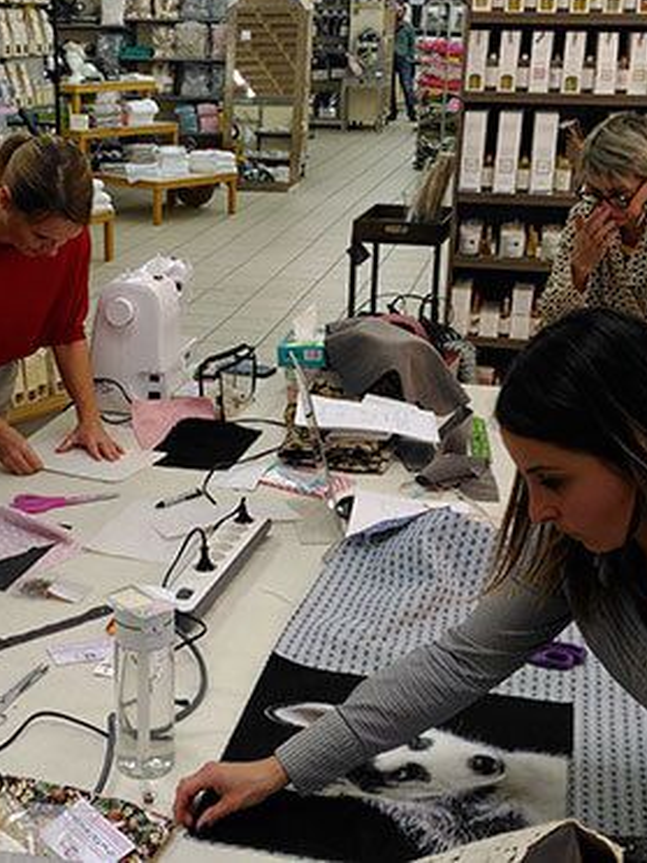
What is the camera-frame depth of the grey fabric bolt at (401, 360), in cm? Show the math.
Edges: (326, 368), (468, 396)
True size parallel to the image plane ≈ 34.7 cm
Size in the image = √((468 − 326)² + (396 − 368)²) = 145 px
Focal length ≈ 1230 px
Distance from the camera = focal length × true size / size in the image = 1230 × 34.7 / 145 = 294.4 cm
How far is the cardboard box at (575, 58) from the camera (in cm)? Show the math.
Edges: (576, 30), (571, 94)
True size parallel to the image plane ≈ 25.5 cm
Size in the image = √((576 − 571)² + (94 − 30)²) = 64 px
Distance from the camera = focal length × true size / size in the image = 1230 × 25.5 / 64 = 490.1 cm
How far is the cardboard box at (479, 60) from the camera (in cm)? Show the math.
Edges: (478, 29), (474, 91)
True size parallel to the image plane ≈ 25.5 cm
Size in the image = √((478 − 474)² + (91 − 29)²) = 62 px
Distance from the camera = focal length × true size / size in the image = 1230 × 25.5 / 62 = 505.9 cm
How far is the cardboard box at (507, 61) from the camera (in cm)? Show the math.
Edges: (511, 30), (505, 92)
True size parallel to the image plane ≈ 25.5 cm
Size in the image = √((511 − 505)² + (92 − 30)²) = 62 px
Distance from the camera = focal length × true size / size in the image = 1230 × 25.5 / 62 = 505.9 cm
